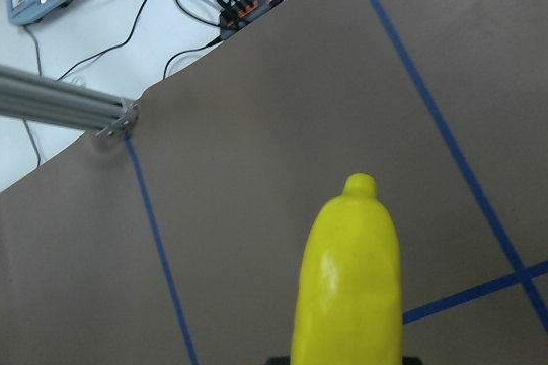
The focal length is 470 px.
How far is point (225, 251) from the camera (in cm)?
57.8
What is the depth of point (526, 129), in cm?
45.1
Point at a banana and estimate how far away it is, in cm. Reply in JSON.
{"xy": [348, 306], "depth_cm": 12.4}
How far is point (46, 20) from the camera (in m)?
0.980
